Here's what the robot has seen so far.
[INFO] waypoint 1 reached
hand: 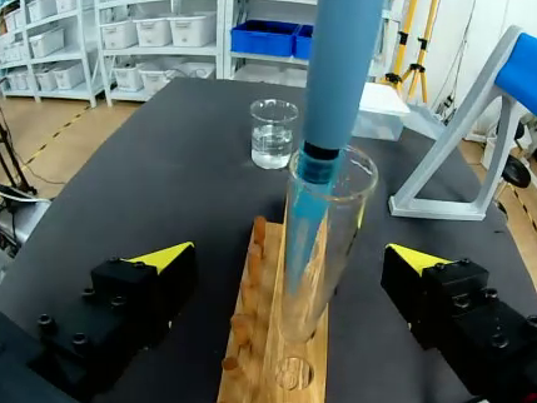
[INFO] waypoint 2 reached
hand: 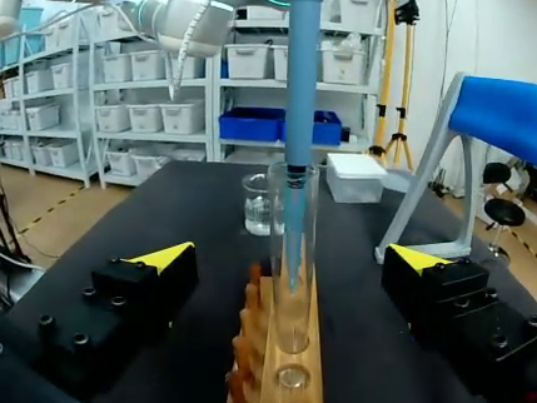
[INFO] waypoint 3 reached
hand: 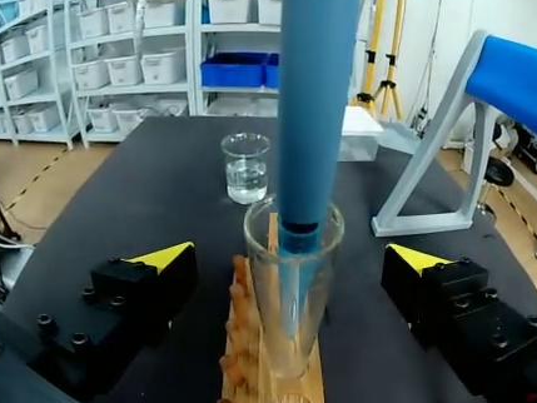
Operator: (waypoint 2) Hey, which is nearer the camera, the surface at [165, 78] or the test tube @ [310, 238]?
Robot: test tube @ [310, 238]
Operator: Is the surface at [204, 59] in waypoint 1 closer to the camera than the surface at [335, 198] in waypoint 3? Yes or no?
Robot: no
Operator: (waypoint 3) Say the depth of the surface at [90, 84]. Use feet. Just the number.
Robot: 5.3
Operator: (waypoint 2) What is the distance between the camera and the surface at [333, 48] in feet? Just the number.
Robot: 4.7
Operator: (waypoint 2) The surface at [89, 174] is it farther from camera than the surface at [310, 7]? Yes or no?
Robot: yes
